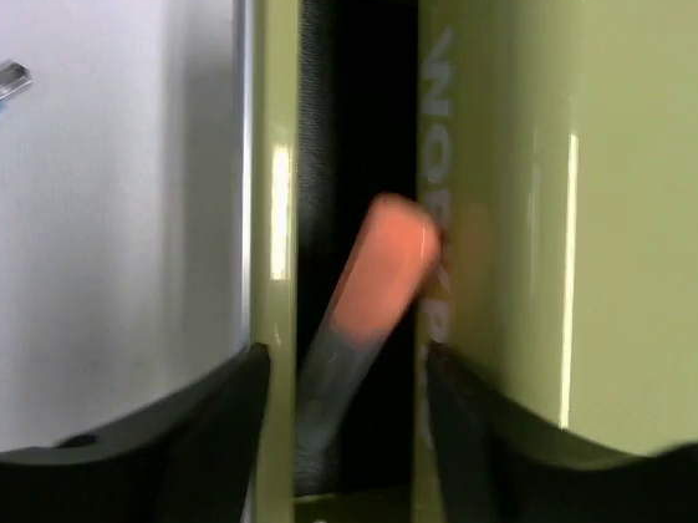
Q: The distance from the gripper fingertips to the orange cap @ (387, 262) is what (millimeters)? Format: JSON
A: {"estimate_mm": 31}
